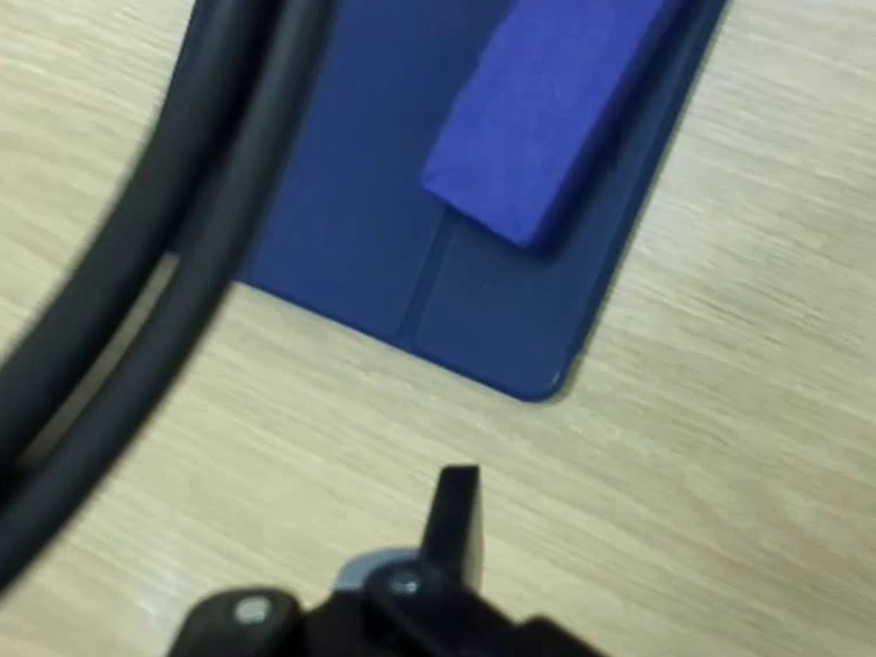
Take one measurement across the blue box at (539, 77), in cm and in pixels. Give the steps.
True size ≈ 5.0 cm
Endpoints: (484, 46), (611, 118)
Apparent size = √((611 - 484)² + (118 - 46)²) = 146 px
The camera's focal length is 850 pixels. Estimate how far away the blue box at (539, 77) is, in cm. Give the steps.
Depth = focal length × true size / apparent size = 850 × 5.0 / 146 = 29.1 cm
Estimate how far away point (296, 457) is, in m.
0.368
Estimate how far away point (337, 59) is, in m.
0.336
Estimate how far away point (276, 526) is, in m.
0.373
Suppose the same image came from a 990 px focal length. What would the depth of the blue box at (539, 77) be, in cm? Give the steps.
Depth = focal length × true size / apparent size = 990 × 5.0 / 146 = 33.9 cm
